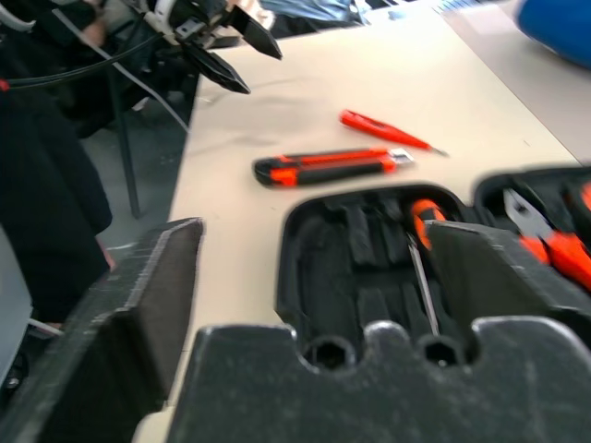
Q1. Pick the farther one: point (451, 20) or point (186, 304).
A1. point (451, 20)

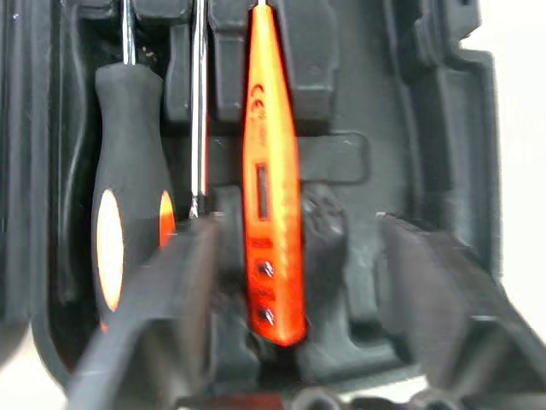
Q2. Pick the farther one: point (47, 314) or point (438, 109).
A2. point (438, 109)

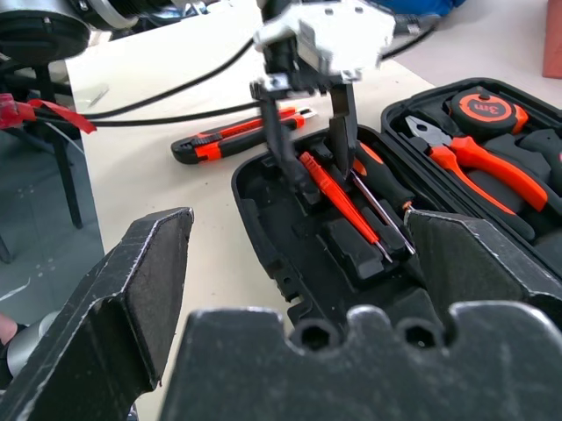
Q3. Pick the farther one: point (323, 297) or point (219, 181).
A3. point (219, 181)

